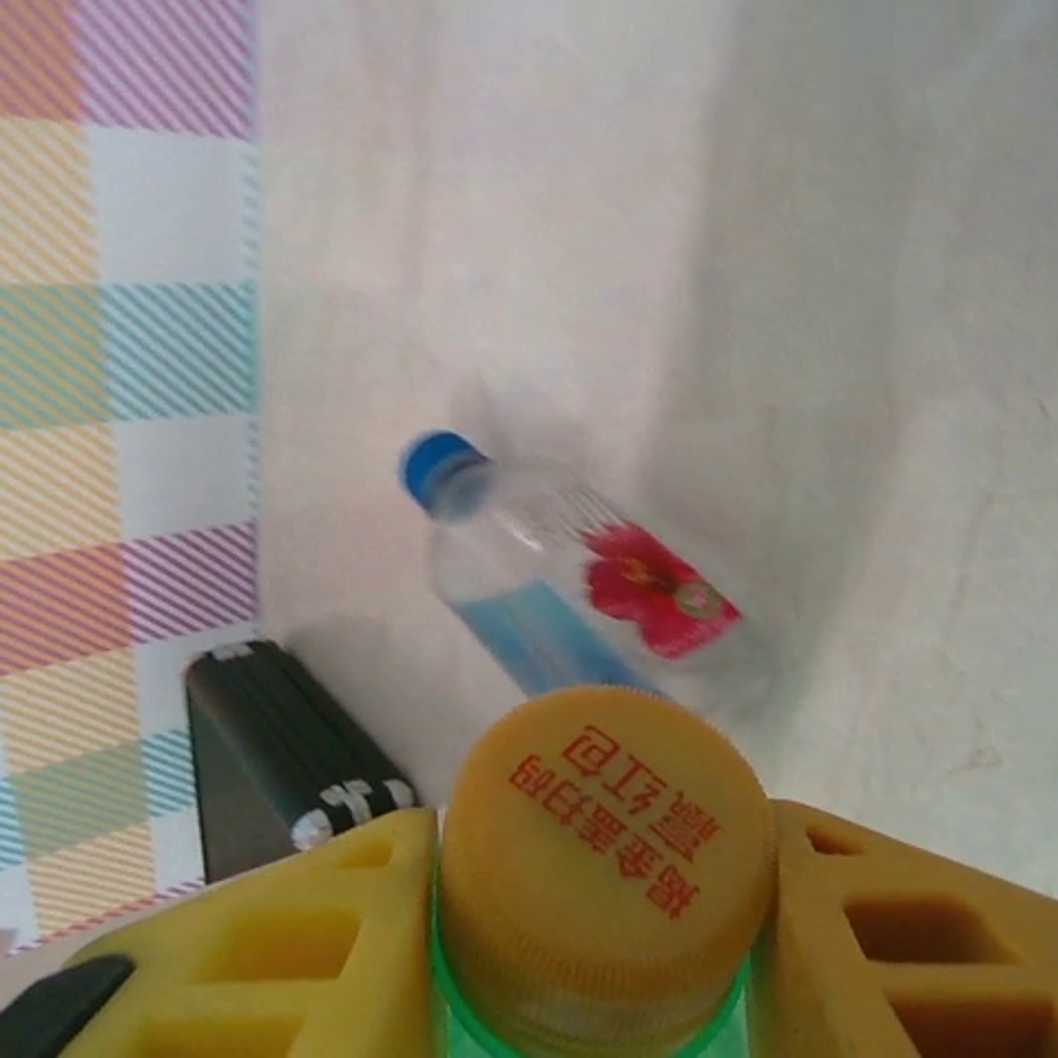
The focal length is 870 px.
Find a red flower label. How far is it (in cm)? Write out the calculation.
Pixel: (640, 583)
Opposite edges: (585, 542), (710, 639)
Size in the image = √((710 - 585)² + (639 - 542)²) = 158 px
Actual size ≈ 4.9 cm
Depth = focal length × actual size / size in the image = 870 × 4.9 / 158 = 27.0 cm
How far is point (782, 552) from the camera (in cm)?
25.2
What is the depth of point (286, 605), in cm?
58.4
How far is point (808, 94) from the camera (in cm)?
21.9
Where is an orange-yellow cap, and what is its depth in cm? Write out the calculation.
Pixel: (605, 890)
Opposite edges: (441, 869), (773, 869)
Size in the image = 773 - 441 = 332 px
Actual size ≈ 2.9 cm
Depth = focal length × actual size / size in the image = 870 × 2.9 / 332 = 7.6 cm
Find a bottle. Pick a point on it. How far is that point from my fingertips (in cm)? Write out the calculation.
Where the fingertips would meet: at (596, 857), depth ≈ 9.3 cm
Bottle: at (565, 587), depth ≈ 25.6 cm
Forward = object depth - fingertip depth = 25.6 - 9.3 = 16.3 cm
Right of the fingertips ≈ -0.7 cm
Down from the fingertips ≈ -1.8 cm
Total distance = √(forward² + right² + down²) = √(16.3² + (-0.7)² + (-1.8)²) = 16.4 cm
